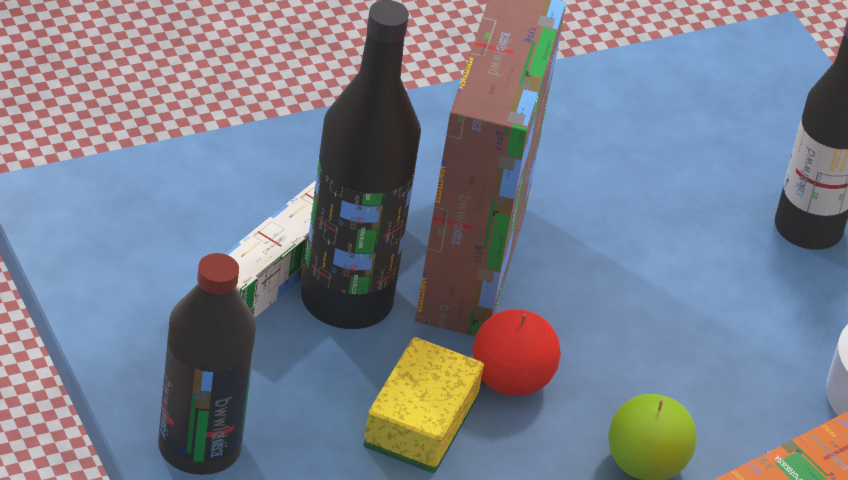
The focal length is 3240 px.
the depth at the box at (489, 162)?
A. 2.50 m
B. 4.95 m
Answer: A
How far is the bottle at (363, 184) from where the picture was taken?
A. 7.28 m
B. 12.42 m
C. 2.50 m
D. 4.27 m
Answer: C
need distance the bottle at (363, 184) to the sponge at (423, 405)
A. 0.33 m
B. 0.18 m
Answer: B
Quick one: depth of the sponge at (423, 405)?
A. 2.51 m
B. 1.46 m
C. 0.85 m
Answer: A
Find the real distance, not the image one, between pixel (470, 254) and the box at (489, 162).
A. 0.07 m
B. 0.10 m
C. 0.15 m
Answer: B
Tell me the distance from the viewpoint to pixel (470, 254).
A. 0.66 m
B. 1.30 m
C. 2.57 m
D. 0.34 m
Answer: C
